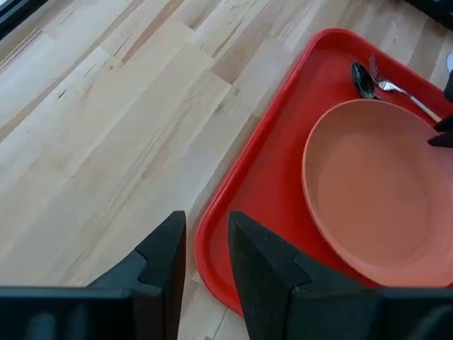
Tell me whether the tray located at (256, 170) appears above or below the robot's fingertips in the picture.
above
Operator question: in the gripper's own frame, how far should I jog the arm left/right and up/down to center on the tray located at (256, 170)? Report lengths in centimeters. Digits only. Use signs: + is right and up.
[8.5, -7.8]
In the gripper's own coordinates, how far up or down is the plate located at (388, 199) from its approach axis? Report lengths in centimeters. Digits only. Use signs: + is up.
-12.2
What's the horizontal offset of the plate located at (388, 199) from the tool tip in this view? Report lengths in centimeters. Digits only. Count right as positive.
27.3
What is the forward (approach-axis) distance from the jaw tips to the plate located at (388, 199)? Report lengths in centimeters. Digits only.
28.4
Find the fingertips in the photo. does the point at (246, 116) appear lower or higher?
higher
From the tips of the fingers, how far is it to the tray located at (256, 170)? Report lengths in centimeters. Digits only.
30.2
